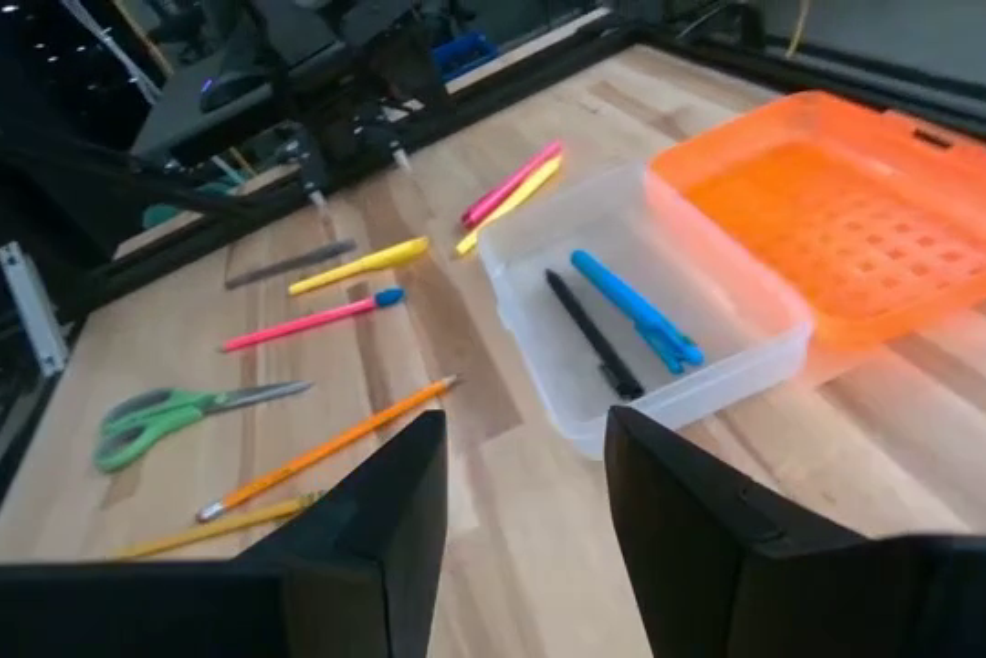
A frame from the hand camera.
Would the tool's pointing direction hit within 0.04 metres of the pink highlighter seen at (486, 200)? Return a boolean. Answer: true
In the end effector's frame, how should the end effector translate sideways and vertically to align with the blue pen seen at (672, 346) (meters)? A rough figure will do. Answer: 0.10 metres right, then 0.06 metres down
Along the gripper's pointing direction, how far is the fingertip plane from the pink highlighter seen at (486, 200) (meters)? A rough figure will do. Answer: ~0.43 metres
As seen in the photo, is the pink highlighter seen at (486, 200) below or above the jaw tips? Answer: above
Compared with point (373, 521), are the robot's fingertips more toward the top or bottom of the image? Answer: top
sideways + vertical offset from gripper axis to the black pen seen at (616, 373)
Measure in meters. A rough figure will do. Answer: 0.07 metres right, then 0.08 metres down
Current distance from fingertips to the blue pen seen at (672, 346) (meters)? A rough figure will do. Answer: ~0.23 metres
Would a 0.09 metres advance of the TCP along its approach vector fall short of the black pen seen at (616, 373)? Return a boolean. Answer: true
